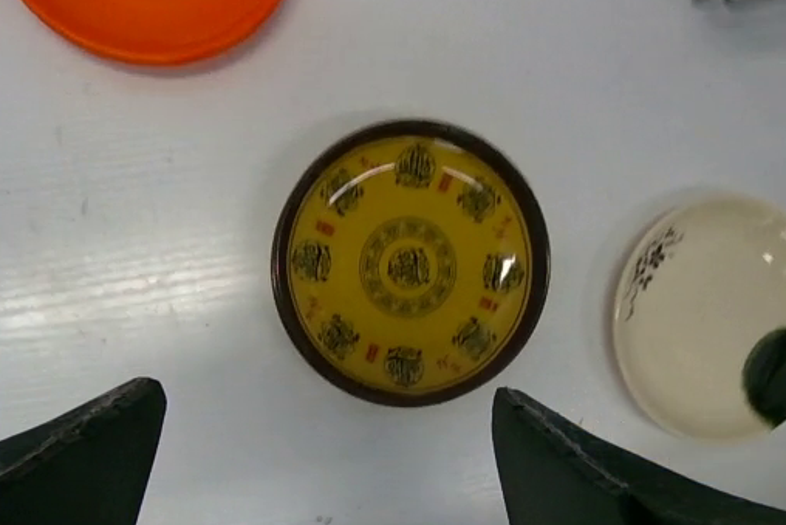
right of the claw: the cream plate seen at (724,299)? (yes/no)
yes

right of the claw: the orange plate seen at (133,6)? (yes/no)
no

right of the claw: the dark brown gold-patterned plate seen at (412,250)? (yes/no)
yes

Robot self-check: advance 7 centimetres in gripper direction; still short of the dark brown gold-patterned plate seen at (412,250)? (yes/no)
yes

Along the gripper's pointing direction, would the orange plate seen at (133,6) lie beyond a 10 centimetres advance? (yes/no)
yes

